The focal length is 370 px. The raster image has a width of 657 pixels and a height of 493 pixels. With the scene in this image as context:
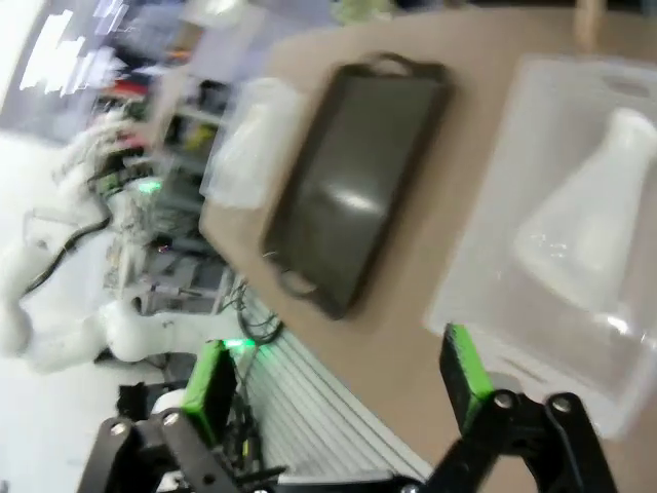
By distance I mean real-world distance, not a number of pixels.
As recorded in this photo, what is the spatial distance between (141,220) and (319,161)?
233.9 centimetres

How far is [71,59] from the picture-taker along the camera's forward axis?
10.521 feet

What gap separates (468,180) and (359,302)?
22.7 centimetres

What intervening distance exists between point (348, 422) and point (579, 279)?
1.914 feet

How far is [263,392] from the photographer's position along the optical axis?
0.934 meters

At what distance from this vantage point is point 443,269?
43.3cm

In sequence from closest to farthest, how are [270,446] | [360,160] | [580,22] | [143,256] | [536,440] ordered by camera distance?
[536,440], [580,22], [360,160], [270,446], [143,256]

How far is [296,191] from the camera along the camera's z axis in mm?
695

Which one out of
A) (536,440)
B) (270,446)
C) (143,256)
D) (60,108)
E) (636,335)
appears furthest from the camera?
(60,108)

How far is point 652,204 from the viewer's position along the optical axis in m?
0.252

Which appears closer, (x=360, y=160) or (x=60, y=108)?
(x=360, y=160)

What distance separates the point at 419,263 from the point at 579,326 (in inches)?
8.46

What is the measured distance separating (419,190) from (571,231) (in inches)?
9.35

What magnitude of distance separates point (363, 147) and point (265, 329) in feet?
1.870

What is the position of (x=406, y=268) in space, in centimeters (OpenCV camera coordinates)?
(9.8, 1.8, 47.7)

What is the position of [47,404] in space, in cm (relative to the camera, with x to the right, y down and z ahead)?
(-201.1, 106.3, 196.1)

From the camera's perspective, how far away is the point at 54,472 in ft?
5.366

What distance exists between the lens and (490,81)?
1.366ft

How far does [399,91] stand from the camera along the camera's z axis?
53.7 cm

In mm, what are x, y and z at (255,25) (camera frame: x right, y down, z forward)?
(-886, -2716, 3785)

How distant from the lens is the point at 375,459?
25.81 inches

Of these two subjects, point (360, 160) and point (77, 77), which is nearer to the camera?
point (360, 160)

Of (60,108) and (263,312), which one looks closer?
(263,312)
